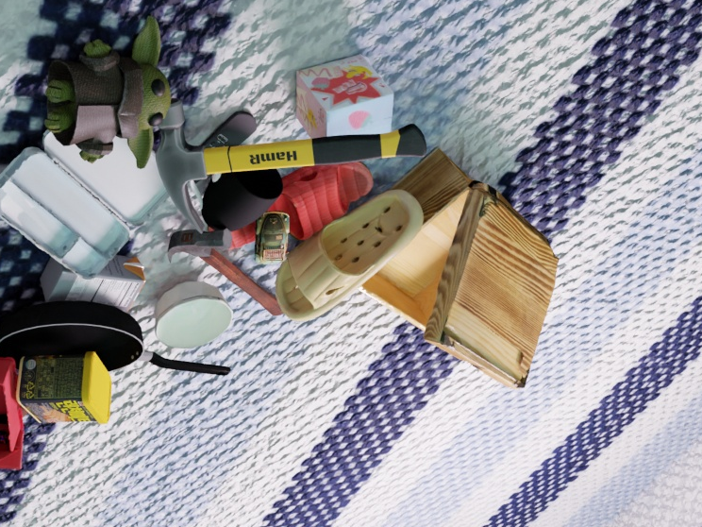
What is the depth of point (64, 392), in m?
1.169
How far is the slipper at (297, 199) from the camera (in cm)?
122.1
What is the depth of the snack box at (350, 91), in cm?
109.3
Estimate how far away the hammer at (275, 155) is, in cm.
104.2
